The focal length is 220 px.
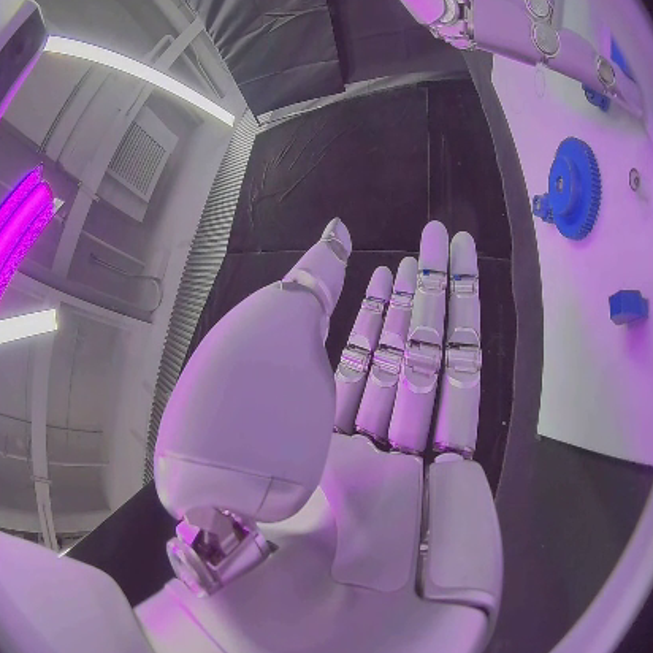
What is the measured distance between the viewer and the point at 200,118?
162.2 centimetres

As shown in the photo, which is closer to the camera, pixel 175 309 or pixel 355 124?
pixel 355 124

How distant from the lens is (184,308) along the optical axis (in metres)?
1.27

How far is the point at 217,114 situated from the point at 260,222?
104.4 cm

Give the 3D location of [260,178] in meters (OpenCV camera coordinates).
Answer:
(-0.377, -0.692, 1.102)

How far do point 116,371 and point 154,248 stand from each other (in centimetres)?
88.3

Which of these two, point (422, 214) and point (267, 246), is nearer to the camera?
point (422, 214)

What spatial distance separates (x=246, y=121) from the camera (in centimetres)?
141.9

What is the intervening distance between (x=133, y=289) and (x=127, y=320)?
0.806ft

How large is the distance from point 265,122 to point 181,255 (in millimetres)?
1044

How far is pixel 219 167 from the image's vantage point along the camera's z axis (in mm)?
1468

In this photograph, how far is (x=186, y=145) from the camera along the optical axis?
157.8cm

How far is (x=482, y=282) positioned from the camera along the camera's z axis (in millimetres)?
519

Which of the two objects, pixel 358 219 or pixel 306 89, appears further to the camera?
pixel 306 89

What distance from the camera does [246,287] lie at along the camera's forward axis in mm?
981

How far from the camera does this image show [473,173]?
55.9cm

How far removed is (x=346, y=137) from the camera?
33.37 inches

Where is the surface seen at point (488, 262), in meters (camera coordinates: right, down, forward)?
(0.471, -0.139, 0.516)

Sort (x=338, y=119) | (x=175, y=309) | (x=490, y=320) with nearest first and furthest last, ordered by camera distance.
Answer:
1. (x=490, y=320)
2. (x=338, y=119)
3. (x=175, y=309)

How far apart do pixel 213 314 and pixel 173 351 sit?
507 millimetres

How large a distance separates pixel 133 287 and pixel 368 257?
186.8cm

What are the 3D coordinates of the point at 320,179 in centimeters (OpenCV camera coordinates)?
(-1.8, -52.2, 87.3)

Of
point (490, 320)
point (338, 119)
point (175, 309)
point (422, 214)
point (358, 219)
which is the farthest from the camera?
point (175, 309)
